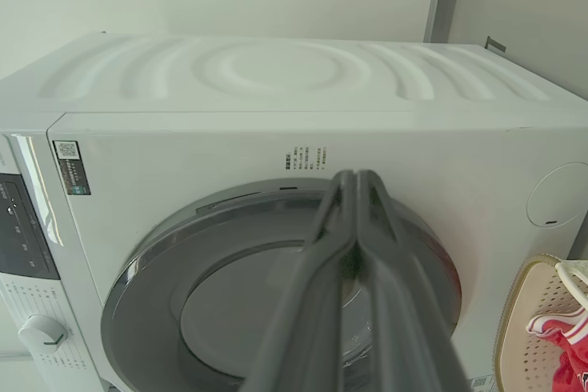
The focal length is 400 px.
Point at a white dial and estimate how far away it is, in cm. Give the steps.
Pixel: (42, 334)
Opposite edges: (25, 322), (58, 347)
Apparent span = √((58 - 25)² + (347 - 322)²) = 41 px
Actual span ≈ 5.1 cm
Depth = focal length · actual span / apparent span = 400 · 5.1 / 41 = 49.8 cm
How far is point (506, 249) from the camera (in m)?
0.532
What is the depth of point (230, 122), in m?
0.435
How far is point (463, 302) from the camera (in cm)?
56.5
